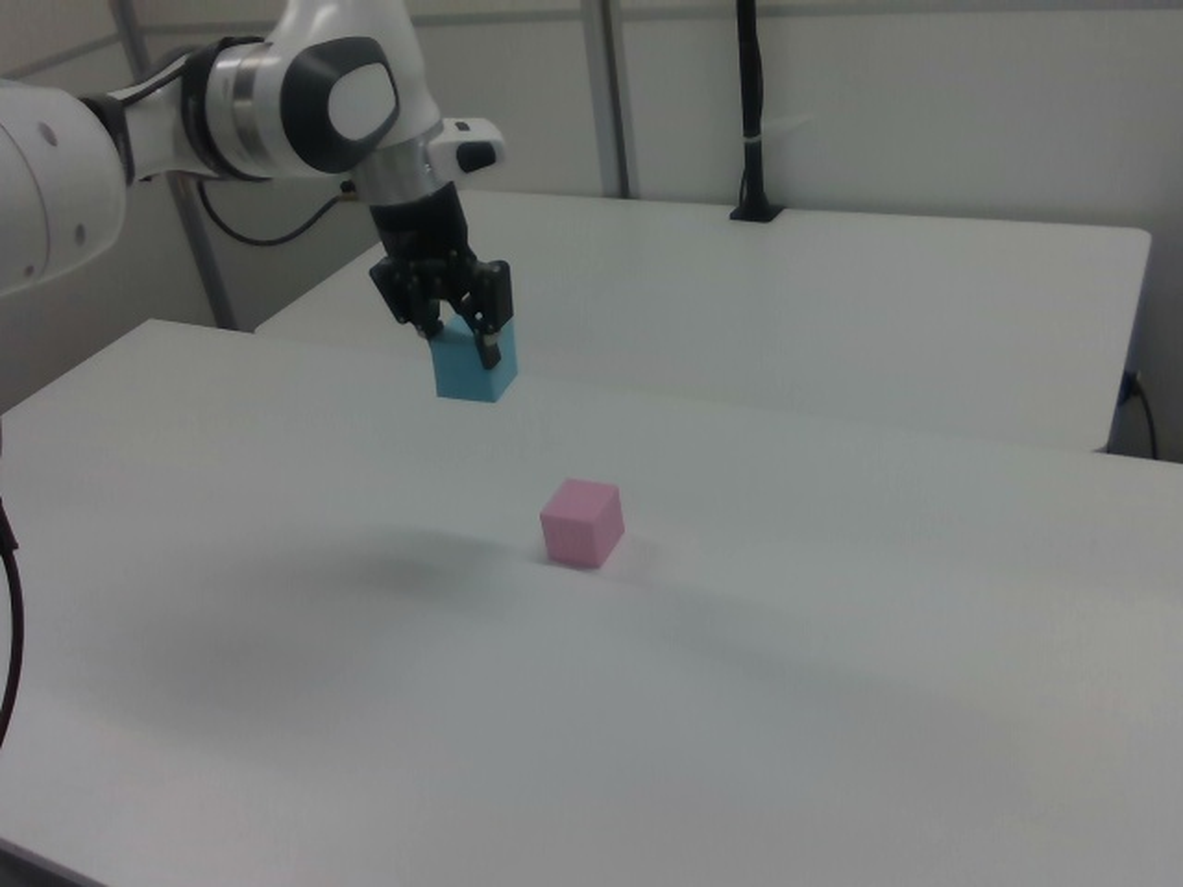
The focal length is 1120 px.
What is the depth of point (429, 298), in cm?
100.3
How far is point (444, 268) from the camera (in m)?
0.971
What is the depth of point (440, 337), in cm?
104.9
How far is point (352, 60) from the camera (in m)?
0.804
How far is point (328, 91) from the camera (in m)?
0.786
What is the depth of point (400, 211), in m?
0.927
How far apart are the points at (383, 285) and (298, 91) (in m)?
0.261
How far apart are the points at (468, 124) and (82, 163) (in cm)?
37.8
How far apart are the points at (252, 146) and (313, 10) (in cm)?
10.8
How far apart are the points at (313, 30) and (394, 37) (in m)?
0.072
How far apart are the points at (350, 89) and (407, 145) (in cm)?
9.2
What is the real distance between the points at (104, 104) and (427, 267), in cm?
29.3
